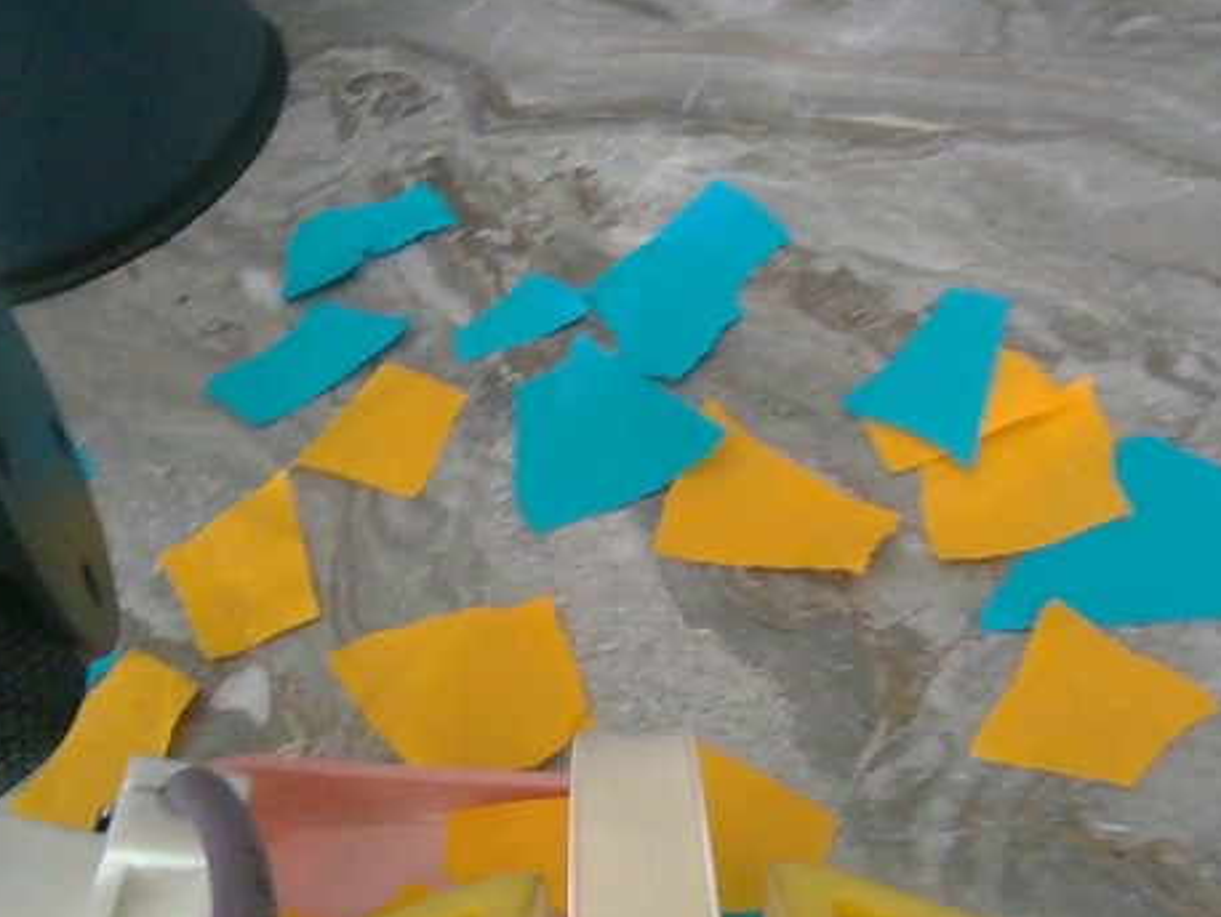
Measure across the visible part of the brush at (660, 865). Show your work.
True size: about 1.4 cm
Endpoints: (569, 865), (713, 865)
Size in the image = 713 - 569 = 144 px
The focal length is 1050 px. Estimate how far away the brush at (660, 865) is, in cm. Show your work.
Distance from the camera = focal length * true size / size in the image = 1050 * 1.4 / 144 = 10.2 cm
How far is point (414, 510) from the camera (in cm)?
35.4
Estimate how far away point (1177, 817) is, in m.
0.270
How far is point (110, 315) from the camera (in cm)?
42.6
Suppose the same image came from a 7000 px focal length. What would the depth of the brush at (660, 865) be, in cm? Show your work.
Distance from the camera = focal length * true size / size in the image = 7000 * 1.4 / 144 = 68.1 cm
